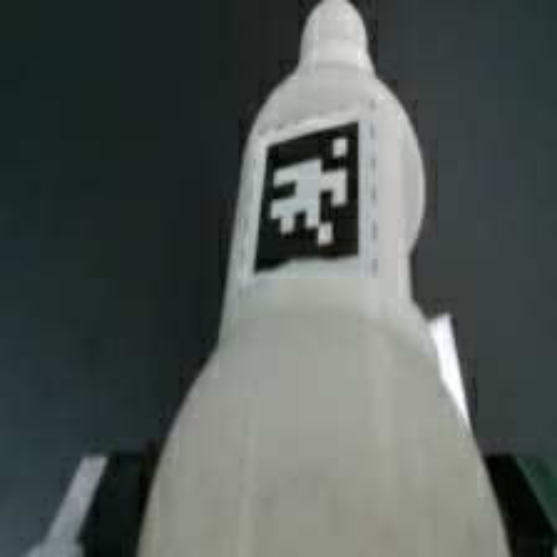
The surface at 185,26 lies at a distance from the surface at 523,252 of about 18 centimeters.
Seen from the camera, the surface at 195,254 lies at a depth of 18 centimeters.
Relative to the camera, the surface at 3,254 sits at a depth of 17 centimeters.
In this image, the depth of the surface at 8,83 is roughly 18 centimeters.
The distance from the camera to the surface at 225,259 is 18 centimeters.
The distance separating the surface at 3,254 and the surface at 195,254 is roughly 8 centimeters.
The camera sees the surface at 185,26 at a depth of 19 centimeters.
